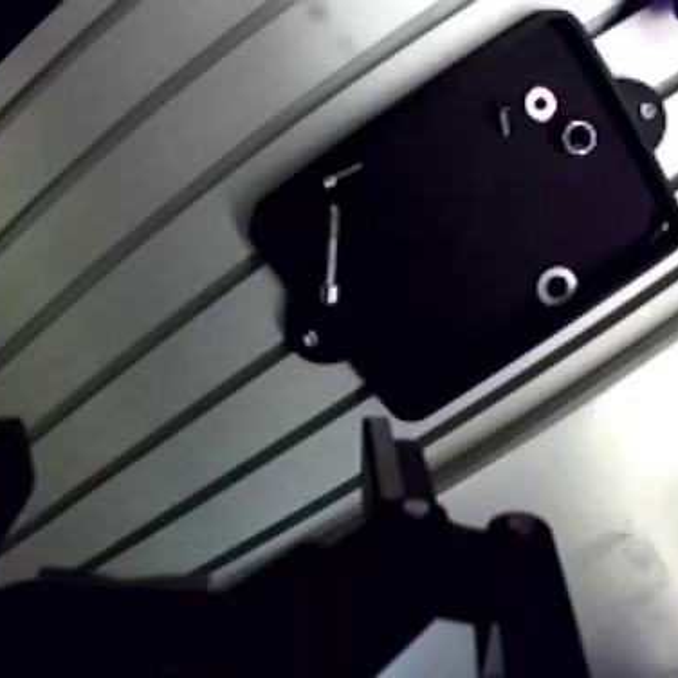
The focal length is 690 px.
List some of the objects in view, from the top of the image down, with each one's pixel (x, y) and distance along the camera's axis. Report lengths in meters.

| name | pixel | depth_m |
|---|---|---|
| metal ring | [540, 103] | 0.323 |
| metal ring | [579, 137] | 0.325 |

